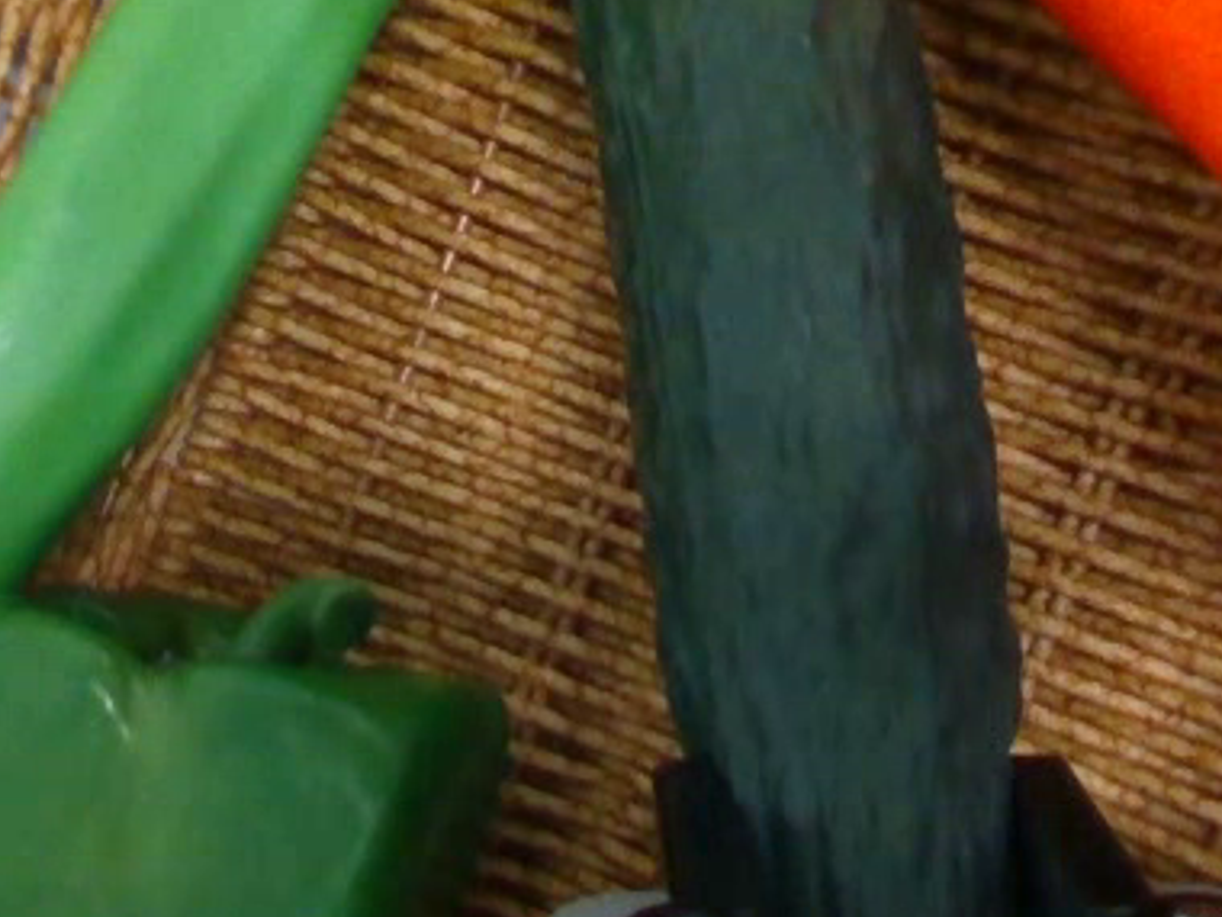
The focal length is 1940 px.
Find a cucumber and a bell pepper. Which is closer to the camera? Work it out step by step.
Cucumber: pixel (786, 239), depth: about 18.5 cm
Bell pepper: pixel (143, 825), depth: about 20.6 cm
Depths: 18.5 < 20.6
Answer: cucumber
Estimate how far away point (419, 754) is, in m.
0.209
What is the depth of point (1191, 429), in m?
0.237
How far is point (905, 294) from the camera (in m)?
0.184
